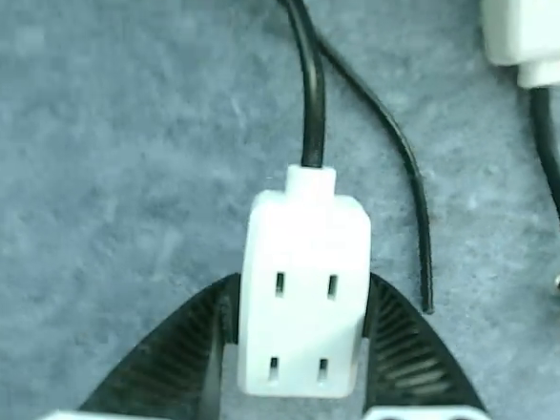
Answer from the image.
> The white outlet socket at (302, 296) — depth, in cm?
Around 10.6 centimetres.
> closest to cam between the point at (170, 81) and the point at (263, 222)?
The point at (263, 222).
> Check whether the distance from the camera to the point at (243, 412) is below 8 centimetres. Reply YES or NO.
NO.
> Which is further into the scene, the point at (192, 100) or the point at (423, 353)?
The point at (192, 100).
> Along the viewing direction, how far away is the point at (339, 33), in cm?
Around 12.6 centimetres.
